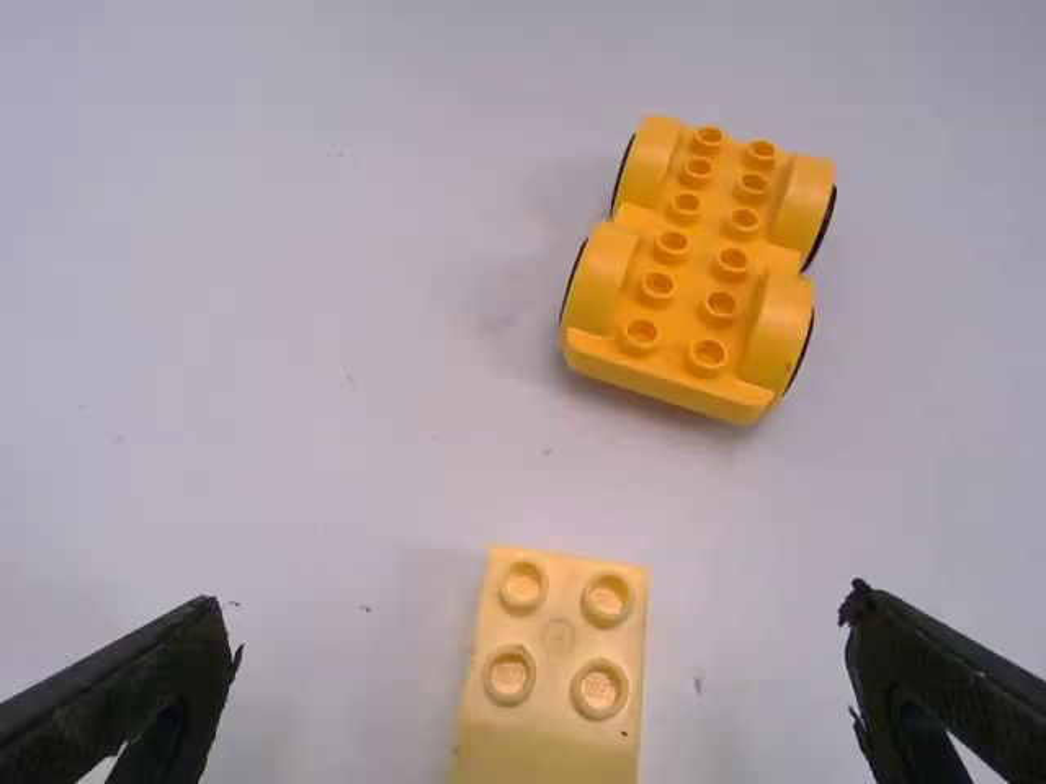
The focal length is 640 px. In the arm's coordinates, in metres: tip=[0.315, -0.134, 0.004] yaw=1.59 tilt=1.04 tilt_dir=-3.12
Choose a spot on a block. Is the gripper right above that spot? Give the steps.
Block: at (553, 694)
Where the gripper would land: (542, 659)
Error right in the picture ≈ 0.002 m
Error up in the picture ≈ -0.006 m
Picture right, in the arm's axes = (cos(yaw), sin(yaw)) = (cos(1.59), sin(1.59)) = (-0.019, 1.000)
Picture up, in the arm's axes = (-sin(yaw), cos(yaw)) = (-1.000, -0.019)
Move = error right × picture right + error up × picture up = 0.002 × (-0.019, 1.000) + (-0.006) × (-1.000, -0.019) = (0.006, 0.002) m
New position = tip + move = (0.315, -0.134) + (0.006, 0.002) = (0.321, -0.132) m
Length of the move = √(0.006² + 0.002²) = 0.006 m
Lined up (within 0.02 m)? 0.006 < 0.02, so yes
